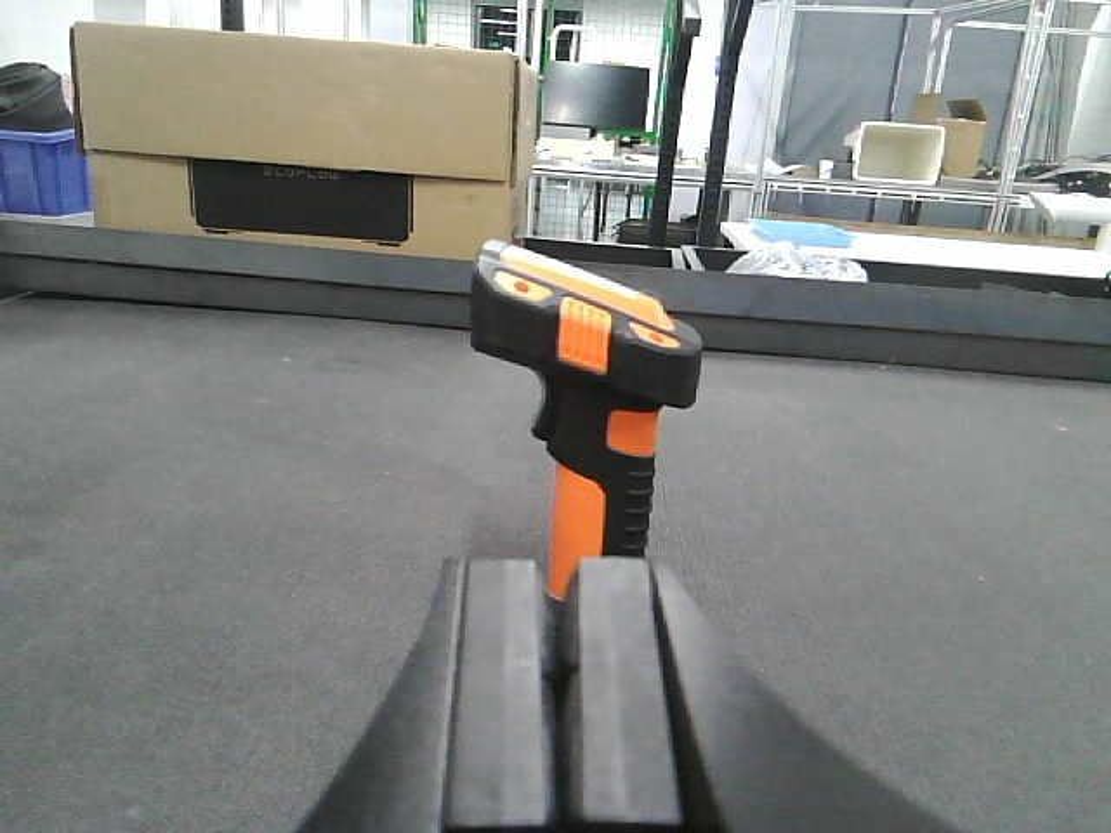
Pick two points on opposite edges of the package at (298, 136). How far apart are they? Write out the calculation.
Physical size ≈ 21.5 cm
Endpoints: (290, 242), (307, 38)
Size in the image = √((307 - 290)² + (242 - 38)²) = 205 px
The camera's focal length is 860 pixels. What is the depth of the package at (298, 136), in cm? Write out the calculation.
Depth = focal length × physical size / size in the image = 860 × 21.5 / 205 = 90.2 cm
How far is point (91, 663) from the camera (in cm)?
36.5
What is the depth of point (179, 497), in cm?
51.6
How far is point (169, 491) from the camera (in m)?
0.523
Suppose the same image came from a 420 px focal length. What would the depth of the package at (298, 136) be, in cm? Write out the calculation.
Depth = focal length × physical size / size in the image = 420 × 21.5 / 205 = 44.0 cm
